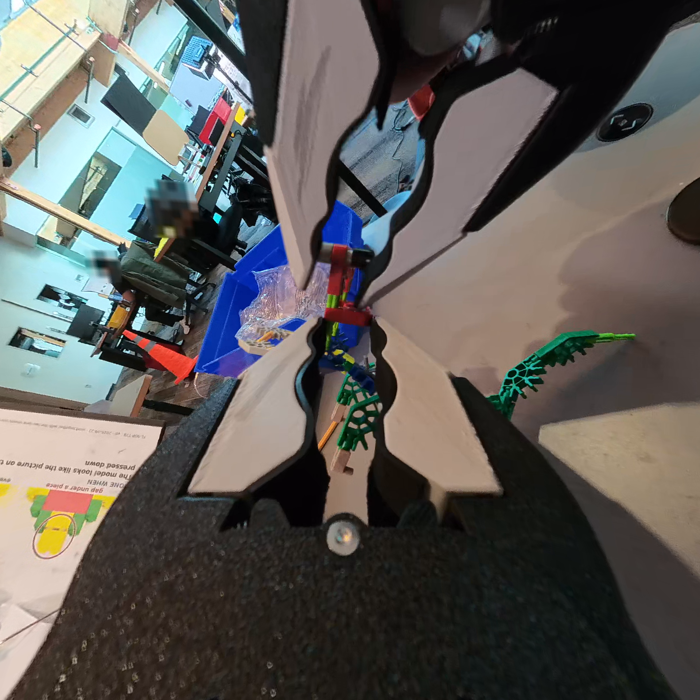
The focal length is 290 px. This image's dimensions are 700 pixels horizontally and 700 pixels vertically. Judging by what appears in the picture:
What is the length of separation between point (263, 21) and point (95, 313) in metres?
6.19

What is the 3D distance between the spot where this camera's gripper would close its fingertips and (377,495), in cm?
20.4

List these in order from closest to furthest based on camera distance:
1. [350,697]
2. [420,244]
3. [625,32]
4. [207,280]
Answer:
[350,697] < [625,32] < [420,244] < [207,280]

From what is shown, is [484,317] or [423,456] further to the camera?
[484,317]

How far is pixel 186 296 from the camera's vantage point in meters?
3.55

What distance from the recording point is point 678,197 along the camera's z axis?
0.20m

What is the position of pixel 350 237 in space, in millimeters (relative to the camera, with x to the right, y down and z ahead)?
(1, -154, 404)

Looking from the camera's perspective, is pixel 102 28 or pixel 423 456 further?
pixel 102 28

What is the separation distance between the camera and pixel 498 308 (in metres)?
0.27

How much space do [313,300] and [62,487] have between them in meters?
0.31

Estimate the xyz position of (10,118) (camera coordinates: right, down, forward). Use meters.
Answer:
(-5.306, -3.610, 4.584)

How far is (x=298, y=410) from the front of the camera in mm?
82

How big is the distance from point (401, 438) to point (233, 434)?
0.04 metres

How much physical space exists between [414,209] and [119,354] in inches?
222.74

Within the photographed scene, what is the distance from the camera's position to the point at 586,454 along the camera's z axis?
19.0 cm

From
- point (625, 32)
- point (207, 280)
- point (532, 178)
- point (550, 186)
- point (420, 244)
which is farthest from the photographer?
point (207, 280)

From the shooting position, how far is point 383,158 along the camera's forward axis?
2010 millimetres

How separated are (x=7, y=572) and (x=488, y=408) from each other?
0.35 meters

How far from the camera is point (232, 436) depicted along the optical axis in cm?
7.5

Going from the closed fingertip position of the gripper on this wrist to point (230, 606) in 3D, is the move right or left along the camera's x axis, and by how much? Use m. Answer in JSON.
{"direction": "left", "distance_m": 0.018}

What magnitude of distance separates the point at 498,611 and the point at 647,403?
0.690 ft

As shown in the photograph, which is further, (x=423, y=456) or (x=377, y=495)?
(x=377, y=495)

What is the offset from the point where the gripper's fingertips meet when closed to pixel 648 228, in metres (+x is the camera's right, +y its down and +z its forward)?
(0.216, -0.072, 0.061)

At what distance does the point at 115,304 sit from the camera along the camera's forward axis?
13.249 ft

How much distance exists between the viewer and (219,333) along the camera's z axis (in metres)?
0.53

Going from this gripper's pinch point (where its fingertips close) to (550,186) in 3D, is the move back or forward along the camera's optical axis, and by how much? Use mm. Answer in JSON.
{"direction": "forward", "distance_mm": 126}

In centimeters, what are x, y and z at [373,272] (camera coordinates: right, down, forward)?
(1.0, -3.3, 12.7)
